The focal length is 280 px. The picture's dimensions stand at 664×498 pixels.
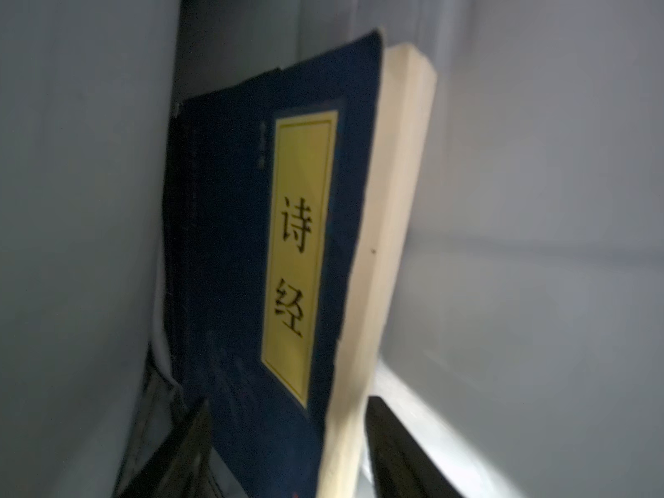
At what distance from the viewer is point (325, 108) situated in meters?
0.09

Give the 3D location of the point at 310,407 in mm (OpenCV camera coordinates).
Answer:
(-9, 59, 111)

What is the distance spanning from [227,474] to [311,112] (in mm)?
190

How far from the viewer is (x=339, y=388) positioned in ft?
0.33

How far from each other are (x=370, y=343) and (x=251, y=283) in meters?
0.06

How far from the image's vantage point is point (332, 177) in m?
0.10

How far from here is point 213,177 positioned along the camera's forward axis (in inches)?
5.70

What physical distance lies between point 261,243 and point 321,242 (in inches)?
1.41

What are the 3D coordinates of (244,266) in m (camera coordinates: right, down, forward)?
(-0.044, 0.008, 0.132)

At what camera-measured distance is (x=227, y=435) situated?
0.498ft

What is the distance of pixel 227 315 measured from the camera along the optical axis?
0.14 meters

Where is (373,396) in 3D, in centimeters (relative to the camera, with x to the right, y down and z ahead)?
(1.3, 4.5, 9.4)

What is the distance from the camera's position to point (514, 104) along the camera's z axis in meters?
0.09

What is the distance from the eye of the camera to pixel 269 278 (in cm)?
12.1

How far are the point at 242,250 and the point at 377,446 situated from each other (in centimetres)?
9.1

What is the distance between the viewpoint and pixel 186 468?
0.06 m
